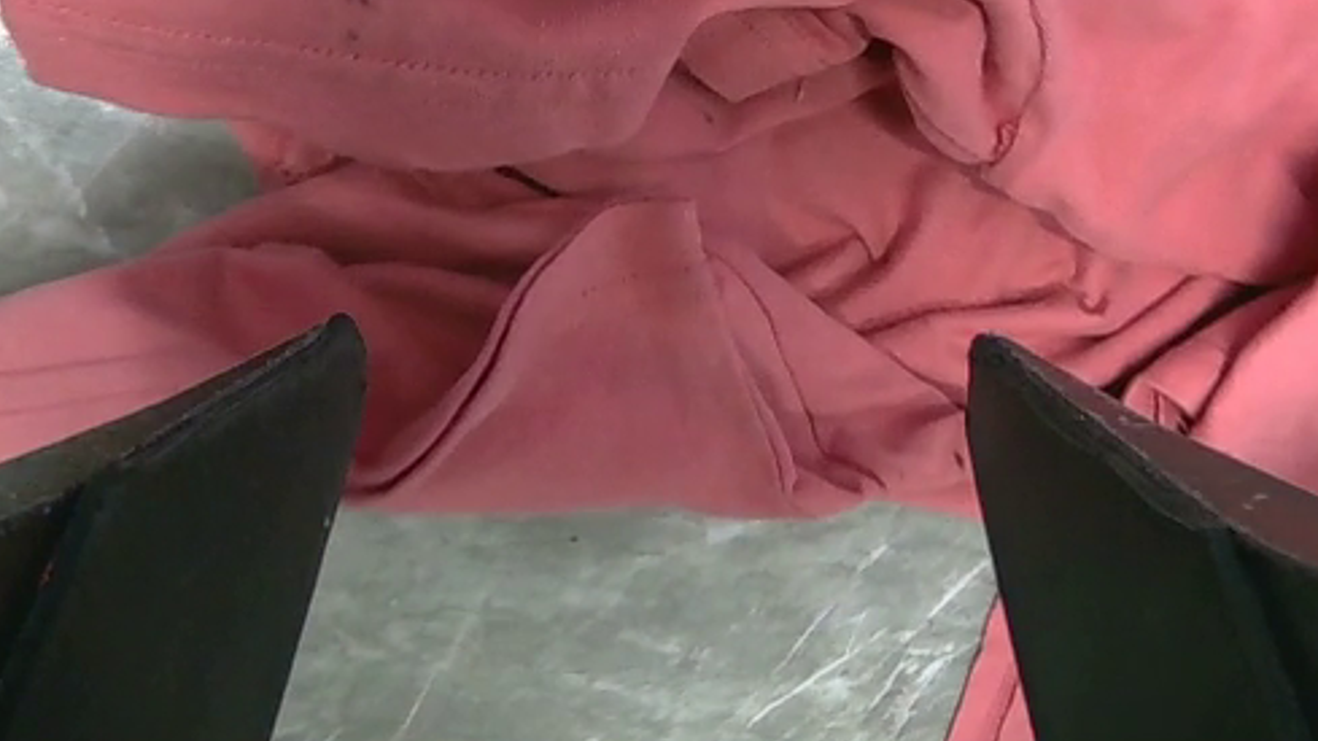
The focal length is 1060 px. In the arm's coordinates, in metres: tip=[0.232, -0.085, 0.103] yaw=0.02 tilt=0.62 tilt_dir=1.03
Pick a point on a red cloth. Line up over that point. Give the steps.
Red cloth: at (888, 17)
Spot straight below the gripper: (542, 182)
Gap right in the picture ≈ 0.060 m
Gap up in the picture ≈ 0.037 m
Picture right, in the arm's axes = (cos(yaw), sin(yaw)) = (cos(0.02), sin(0.02)) = (1.000, 0.020)
Picture up, in the arm's axes = (-sin(yaw), cos(yaw)) = (-0.020, 1.000)
Move = gap right × picture right + gap up × picture up = 0.060 × (1.000, 0.020) + 0.037 × (-0.020, 1.000) = (0.059, 0.038) m
New position = tip + move = (0.232, -0.085) + (0.059, 0.038) = (0.291, -0.047) m
Distance to move = √(0.059² + 0.038²) = 0.070 m
Already lined up (within 0.02 m)? 0.070 ≥ 0.02, so no
